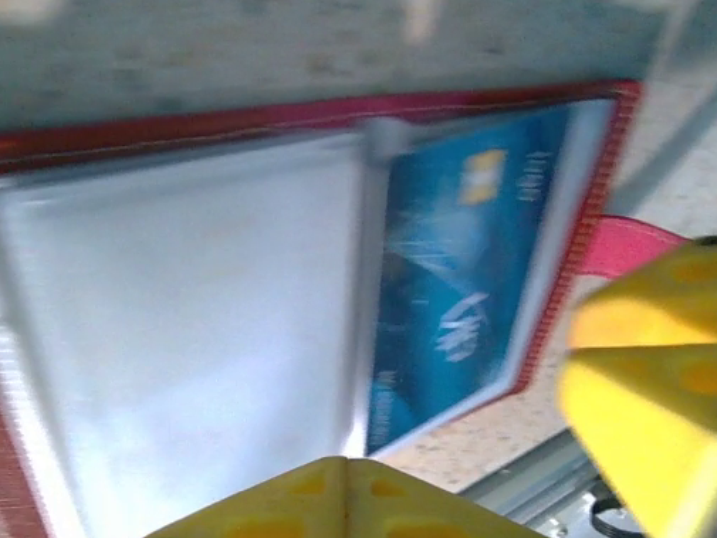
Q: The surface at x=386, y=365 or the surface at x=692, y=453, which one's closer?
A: The surface at x=692, y=453.
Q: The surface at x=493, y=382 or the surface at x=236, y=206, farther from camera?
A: The surface at x=493, y=382.
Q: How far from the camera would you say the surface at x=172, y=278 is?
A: 8.6cm.
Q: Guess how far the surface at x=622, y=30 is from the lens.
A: 13.1cm.
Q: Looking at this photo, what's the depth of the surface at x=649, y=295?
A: 12.8cm.
